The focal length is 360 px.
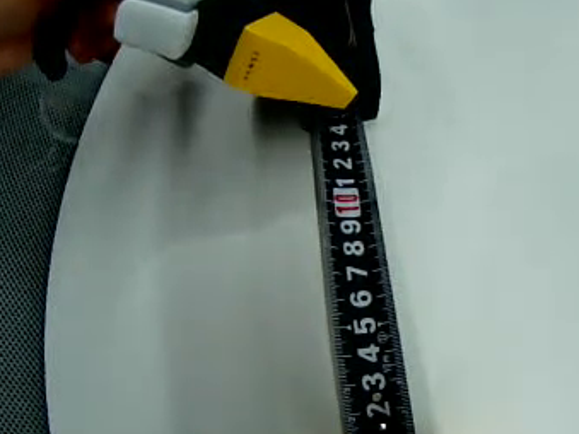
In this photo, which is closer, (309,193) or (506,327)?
(506,327)

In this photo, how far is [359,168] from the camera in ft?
0.467

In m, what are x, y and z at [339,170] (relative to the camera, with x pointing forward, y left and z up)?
(0.143, -0.019, 0.019)

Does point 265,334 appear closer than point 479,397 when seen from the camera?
No

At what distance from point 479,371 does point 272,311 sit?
0.276 feet

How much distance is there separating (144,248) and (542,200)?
193 mm

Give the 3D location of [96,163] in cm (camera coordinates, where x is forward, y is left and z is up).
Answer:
(23.2, 14.1, 4.3)

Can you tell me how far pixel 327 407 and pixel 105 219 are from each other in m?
0.168

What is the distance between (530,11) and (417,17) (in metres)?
0.083

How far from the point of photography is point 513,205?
0.129 metres

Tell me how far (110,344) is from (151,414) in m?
0.044

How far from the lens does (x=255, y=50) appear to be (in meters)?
0.120

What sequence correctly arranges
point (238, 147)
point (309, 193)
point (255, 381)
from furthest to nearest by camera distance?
point (238, 147) > point (309, 193) > point (255, 381)

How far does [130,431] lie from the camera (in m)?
0.143

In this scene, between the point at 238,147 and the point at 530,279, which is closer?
the point at 530,279

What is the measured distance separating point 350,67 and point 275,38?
0.044 metres

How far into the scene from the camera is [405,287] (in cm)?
13.0

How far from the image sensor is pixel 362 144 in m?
0.149

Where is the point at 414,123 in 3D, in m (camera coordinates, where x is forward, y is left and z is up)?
(0.161, -0.057, 0.046)

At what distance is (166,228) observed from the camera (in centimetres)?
18.2

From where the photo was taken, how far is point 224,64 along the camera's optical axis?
0.127 m

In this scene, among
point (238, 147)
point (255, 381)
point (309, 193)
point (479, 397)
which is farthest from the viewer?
point (238, 147)

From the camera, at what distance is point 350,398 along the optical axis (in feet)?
0.339
